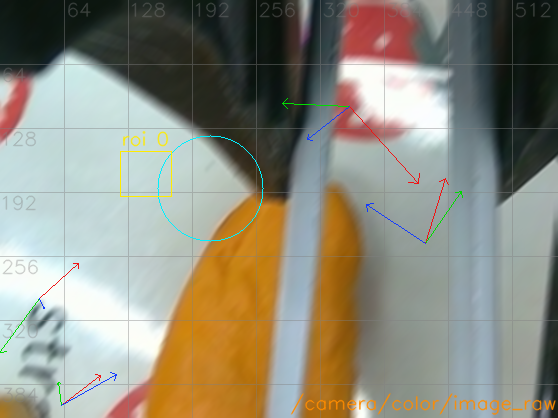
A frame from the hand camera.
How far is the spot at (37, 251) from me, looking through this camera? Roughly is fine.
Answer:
About 27 centimeters.
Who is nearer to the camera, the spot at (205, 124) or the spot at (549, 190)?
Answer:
The nearer one is the spot at (205, 124).
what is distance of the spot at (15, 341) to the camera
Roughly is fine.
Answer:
Close to 26 centimeters.
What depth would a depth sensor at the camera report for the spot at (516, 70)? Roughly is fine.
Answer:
Roughly 11 centimeters.
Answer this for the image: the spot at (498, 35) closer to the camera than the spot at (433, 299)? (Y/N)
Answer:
Y
